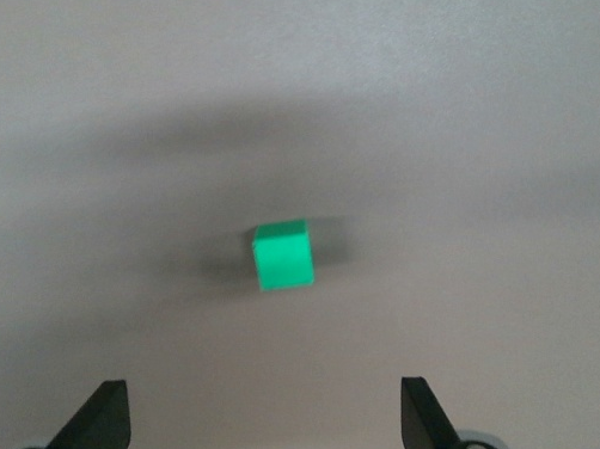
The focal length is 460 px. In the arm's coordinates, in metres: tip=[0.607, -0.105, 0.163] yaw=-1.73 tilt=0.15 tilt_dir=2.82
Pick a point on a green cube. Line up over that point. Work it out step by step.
Green cube: at (281, 243)
Going straight down, the gripper lands at: (281, 254)
Offset right in the image ≈ 0.000 m
Offset up in the image ≈ 0.007 m
Image right, in the arm's axes = (cos(yaw), sin(yaw)) = (cos(-1.73), sin(-1.73)) = (-0.159, -0.987)
Image up, in the arm's axes = (-sin(yaw), cos(yaw)) = (0.987, -0.159)
Move = offset right × image right + offset up × image up = 0.000 × (-0.159, -0.987) + 0.007 × (0.987, -0.159) = (0.007, -0.001) m
Target = tip + move = (0.607, -0.105) + (0.007, -0.001) = (0.614, -0.106) m
Length of the move = √(0.007² + (-0.001)²) = 0.007 m
Lined up before the move (within 0.02 m)? 0.007 < 0.02, so yes
